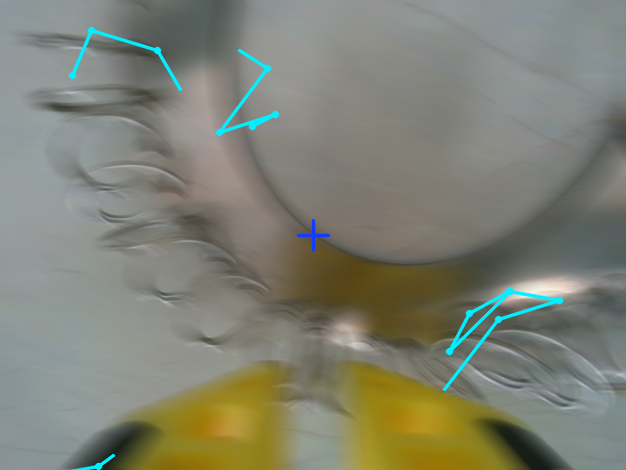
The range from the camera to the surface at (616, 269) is 8.7cm.
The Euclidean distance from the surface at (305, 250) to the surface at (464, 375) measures 5.6cm.
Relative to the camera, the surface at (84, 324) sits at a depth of 13.2cm.
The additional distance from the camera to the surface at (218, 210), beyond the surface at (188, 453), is 4.7cm.
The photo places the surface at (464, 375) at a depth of 10.6cm.
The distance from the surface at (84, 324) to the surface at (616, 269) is 15.7cm.
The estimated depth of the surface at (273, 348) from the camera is 11.7cm.
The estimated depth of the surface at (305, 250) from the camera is 10.3cm.
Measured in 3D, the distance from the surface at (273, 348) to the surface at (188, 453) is 5.9cm.
